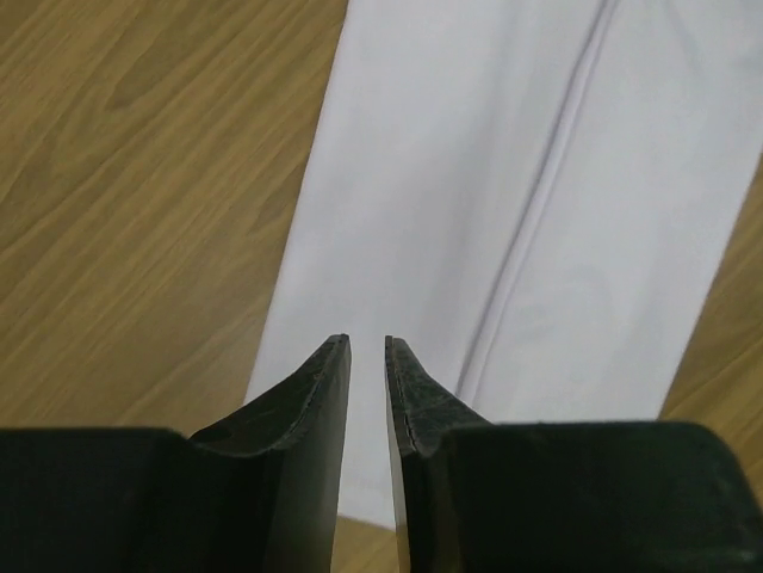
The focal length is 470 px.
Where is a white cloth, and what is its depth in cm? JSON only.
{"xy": [531, 167], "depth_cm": 24.5}
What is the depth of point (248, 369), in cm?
24.9
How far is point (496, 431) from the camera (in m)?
0.03
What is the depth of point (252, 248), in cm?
24.4
